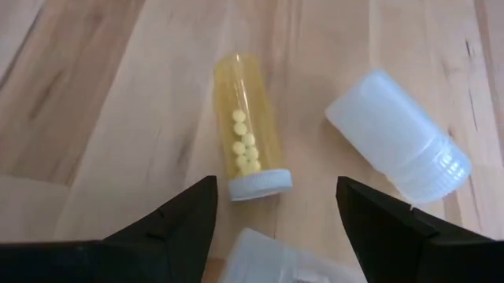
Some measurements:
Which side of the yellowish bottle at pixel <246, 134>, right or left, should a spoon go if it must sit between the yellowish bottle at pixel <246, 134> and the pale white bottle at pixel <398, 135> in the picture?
right
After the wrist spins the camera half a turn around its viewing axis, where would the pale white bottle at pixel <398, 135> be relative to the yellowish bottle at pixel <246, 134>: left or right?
left
